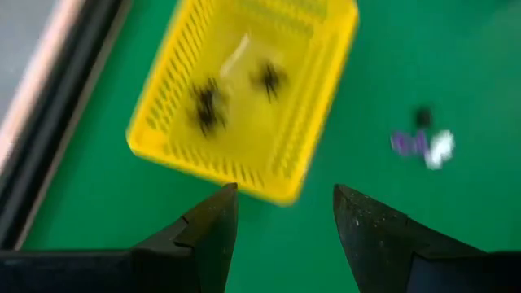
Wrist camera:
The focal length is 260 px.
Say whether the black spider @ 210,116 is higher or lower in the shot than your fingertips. higher
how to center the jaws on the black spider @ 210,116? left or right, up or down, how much left by 2.1 inches; up by 0.2 inches
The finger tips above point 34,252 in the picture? yes
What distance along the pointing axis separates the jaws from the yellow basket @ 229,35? 5.7 inches
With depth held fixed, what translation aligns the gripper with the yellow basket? left by 1.5 inches; up by 2.7 inches
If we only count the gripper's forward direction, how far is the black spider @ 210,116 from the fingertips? 4.6 inches
